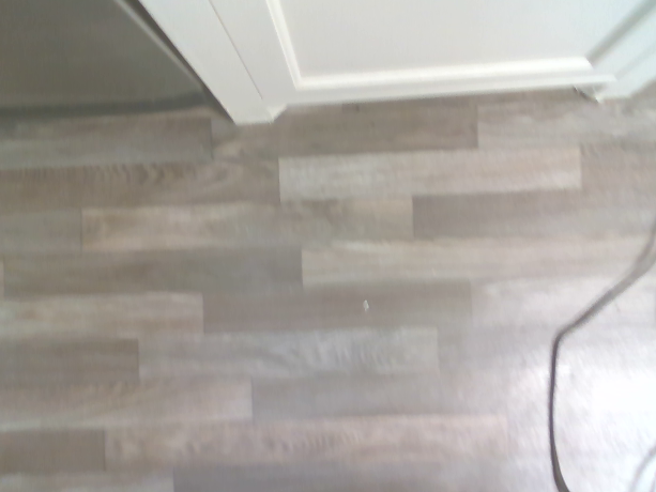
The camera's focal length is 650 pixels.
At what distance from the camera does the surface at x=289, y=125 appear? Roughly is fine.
Around 37 inches.
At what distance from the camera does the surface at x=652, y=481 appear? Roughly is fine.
Around 36 inches.
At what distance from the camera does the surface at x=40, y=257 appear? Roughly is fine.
Around 38 inches.
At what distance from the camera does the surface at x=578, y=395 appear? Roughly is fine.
Around 36 inches.
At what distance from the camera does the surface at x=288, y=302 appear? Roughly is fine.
Around 37 inches.
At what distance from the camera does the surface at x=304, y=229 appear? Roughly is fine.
Around 37 inches.
